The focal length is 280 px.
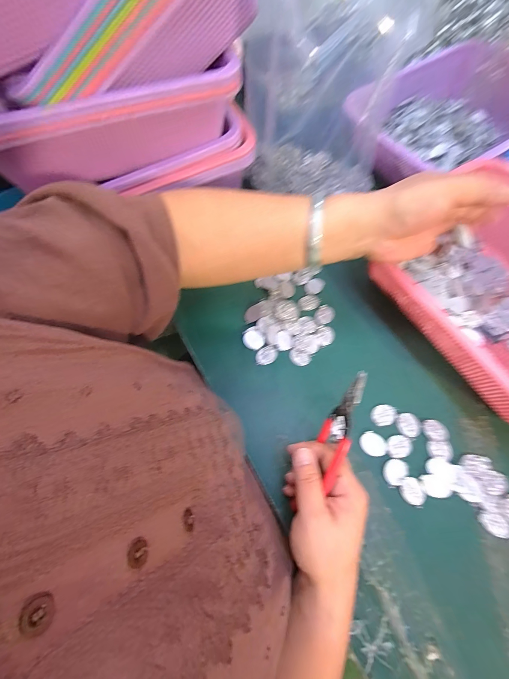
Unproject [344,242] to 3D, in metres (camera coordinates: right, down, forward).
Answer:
(0.077, -0.083, 0.242)

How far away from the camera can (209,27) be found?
27.3 cm

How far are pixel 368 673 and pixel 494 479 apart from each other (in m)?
0.210

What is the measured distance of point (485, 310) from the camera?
1.174 feet

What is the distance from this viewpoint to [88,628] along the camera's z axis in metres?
0.130

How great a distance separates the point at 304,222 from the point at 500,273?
31.4 cm

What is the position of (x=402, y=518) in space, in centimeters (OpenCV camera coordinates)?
(14.7, 17.8, 27.9)

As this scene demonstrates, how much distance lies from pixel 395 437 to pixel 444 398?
7.7 centimetres

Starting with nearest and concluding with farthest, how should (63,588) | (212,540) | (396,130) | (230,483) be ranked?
1. (63,588)
2. (212,540)
3. (230,483)
4. (396,130)

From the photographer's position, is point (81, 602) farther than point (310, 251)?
No

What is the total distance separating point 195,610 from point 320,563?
3.88 inches

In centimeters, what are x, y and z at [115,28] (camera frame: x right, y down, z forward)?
(-11.8, -26.3, 23.7)

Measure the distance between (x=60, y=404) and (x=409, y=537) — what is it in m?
0.325

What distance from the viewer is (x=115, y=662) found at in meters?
0.129

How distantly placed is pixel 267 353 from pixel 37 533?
0.263 meters

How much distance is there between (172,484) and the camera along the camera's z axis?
7.16 inches

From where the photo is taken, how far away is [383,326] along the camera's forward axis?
361 mm

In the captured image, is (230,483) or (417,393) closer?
(230,483)

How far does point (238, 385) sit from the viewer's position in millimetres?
339

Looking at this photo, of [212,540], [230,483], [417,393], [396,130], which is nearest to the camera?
[212,540]

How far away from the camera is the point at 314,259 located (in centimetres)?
24.7

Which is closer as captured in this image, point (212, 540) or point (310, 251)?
point (212, 540)

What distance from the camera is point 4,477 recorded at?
0.130m
